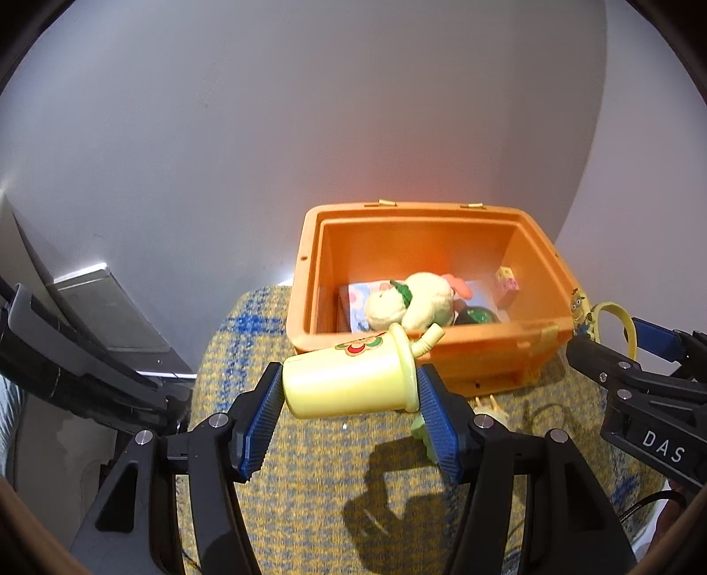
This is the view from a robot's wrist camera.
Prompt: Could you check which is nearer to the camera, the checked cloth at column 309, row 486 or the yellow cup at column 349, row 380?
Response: The yellow cup.

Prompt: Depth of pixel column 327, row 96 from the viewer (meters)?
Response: 0.253 m.

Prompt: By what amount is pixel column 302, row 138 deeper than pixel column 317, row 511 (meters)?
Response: 0.082 m.

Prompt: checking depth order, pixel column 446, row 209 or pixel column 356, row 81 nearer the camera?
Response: Pixel column 356, row 81.

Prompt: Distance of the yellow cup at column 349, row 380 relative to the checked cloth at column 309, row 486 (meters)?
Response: 0.203 m.

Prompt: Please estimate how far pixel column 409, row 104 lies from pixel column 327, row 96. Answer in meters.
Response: 0.100 m.

